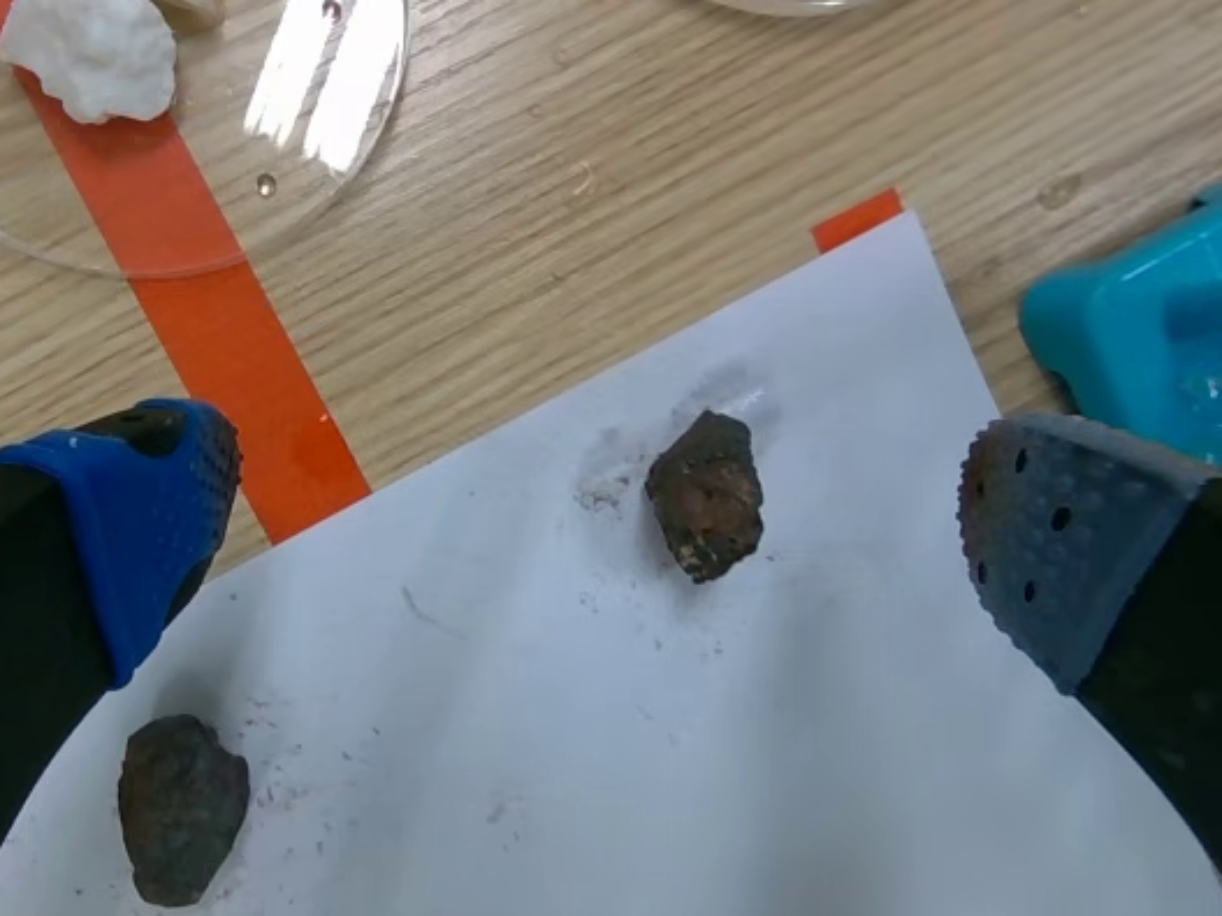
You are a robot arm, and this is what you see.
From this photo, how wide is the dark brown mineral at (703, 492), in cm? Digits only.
1.9
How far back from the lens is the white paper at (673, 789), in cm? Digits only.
17.1
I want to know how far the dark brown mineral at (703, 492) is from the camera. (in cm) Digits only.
15.5
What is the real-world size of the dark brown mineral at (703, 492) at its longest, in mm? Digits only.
27
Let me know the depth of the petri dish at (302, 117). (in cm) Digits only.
16.1
